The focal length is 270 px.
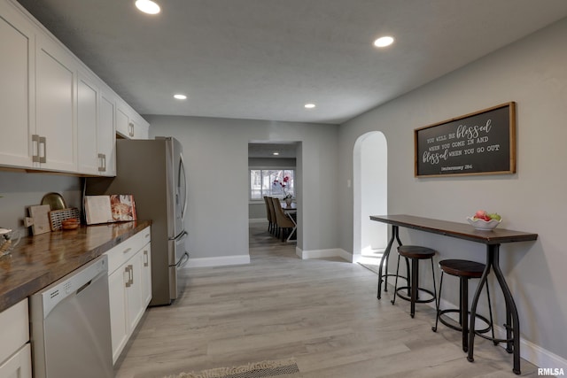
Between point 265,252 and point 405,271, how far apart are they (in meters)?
2.55

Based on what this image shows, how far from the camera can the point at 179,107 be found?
3.62m

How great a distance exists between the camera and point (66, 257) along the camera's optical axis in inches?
53.0

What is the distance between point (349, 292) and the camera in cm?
319

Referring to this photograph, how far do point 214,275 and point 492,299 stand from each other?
311 centimetres

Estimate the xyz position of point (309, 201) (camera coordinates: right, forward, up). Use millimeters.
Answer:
(452, 4691, -214)

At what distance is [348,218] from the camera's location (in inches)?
178

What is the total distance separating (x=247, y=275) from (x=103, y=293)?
2402 mm

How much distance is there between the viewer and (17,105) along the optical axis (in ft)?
4.58

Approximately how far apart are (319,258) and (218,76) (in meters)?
3.29

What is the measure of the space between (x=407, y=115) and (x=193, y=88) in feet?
7.90

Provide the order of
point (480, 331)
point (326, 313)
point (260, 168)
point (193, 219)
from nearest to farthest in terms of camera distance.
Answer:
point (480, 331), point (326, 313), point (193, 219), point (260, 168)

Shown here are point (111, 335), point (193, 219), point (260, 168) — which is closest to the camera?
point (111, 335)

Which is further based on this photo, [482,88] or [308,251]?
[308,251]

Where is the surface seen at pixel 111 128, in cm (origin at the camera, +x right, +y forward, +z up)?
(-165, 261, 58)

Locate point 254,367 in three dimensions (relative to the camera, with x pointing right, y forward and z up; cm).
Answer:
(-20, 190, -125)

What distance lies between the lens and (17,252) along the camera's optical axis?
1464 millimetres

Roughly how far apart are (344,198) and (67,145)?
3770mm

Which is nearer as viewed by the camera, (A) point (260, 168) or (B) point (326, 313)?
(B) point (326, 313)

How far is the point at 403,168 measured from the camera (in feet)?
10.5

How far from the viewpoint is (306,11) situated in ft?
5.36

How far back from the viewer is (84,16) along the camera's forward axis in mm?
1675

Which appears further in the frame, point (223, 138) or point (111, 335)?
point (223, 138)
